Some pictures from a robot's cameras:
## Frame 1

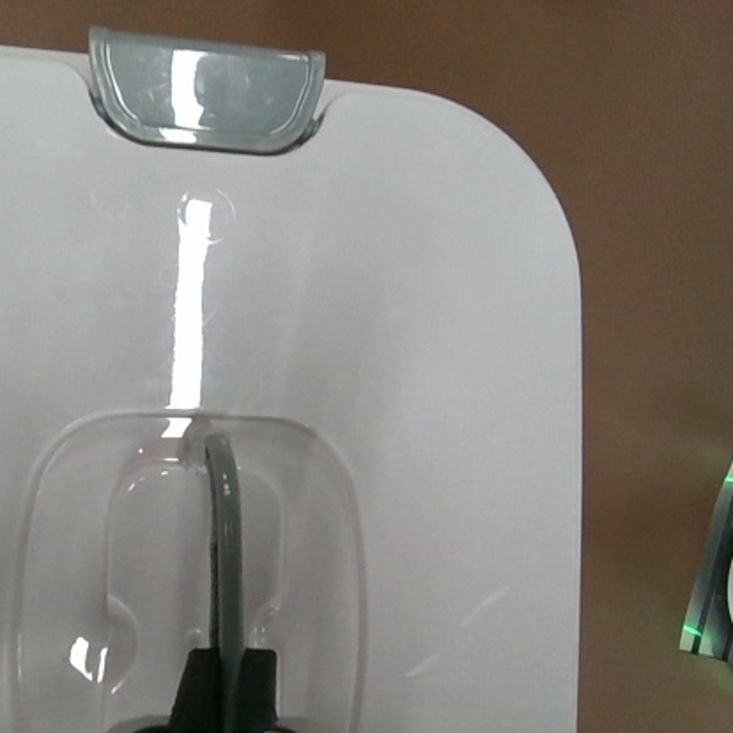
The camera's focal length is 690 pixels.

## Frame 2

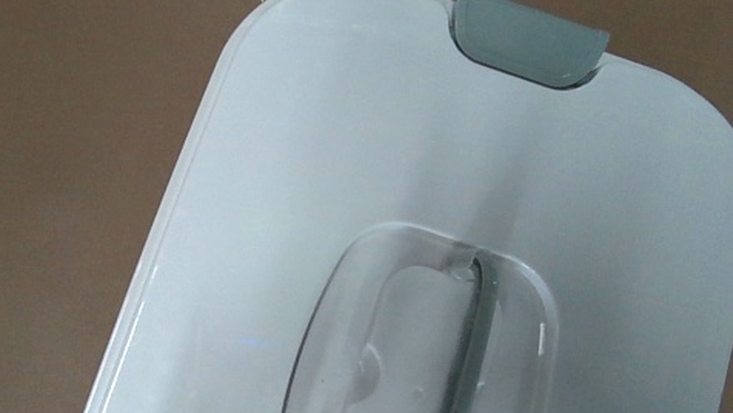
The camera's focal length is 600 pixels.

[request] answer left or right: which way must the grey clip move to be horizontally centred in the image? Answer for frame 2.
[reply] Left
